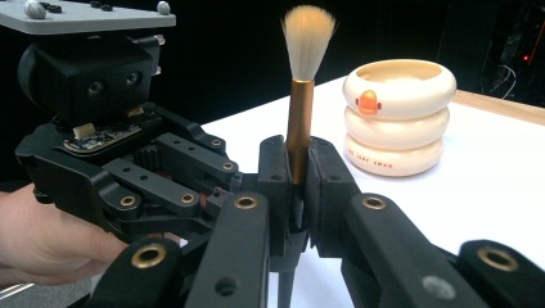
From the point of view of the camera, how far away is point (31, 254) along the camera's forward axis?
0.145m

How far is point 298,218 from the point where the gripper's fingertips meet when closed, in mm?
20

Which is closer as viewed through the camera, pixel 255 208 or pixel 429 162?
pixel 255 208

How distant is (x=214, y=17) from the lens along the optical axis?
0.779m

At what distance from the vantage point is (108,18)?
0.111 meters

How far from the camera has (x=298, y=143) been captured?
0.331 ft

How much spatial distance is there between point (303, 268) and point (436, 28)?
53.50 inches

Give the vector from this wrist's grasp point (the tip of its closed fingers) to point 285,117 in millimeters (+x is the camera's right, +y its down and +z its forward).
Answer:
(14, -65, 340)

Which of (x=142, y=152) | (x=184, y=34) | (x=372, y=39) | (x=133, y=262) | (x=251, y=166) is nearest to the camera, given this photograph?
(x=133, y=262)

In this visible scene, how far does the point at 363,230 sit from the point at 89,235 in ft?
0.415

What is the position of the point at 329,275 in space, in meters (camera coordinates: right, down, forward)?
(0.043, 0.090, 0.206)

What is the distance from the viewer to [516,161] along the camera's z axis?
0.930ft

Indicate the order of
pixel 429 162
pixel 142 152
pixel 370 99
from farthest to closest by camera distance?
pixel 429 162 → pixel 370 99 → pixel 142 152

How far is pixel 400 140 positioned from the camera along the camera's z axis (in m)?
0.257

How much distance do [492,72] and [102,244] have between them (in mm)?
1944

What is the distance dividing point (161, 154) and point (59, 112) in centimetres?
4.8

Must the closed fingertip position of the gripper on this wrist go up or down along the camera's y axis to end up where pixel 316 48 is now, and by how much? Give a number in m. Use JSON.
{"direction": "up", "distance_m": 0.040}

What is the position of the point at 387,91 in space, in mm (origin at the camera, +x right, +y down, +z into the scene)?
(101, -54, 243)

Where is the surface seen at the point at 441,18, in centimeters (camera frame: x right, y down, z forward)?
(71.9, -57.5, 117.5)

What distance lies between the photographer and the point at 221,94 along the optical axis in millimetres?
873

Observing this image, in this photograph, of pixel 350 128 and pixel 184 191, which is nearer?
pixel 184 191

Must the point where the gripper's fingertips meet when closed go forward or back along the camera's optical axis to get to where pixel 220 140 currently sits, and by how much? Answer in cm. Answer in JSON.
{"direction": "forward", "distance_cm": 4.9}

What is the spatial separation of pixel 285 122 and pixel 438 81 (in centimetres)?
23.0

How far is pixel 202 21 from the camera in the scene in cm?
76.6

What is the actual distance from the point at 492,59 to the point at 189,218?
1.887 m

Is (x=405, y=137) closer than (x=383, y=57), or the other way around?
(x=405, y=137)

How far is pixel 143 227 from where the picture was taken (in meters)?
0.106
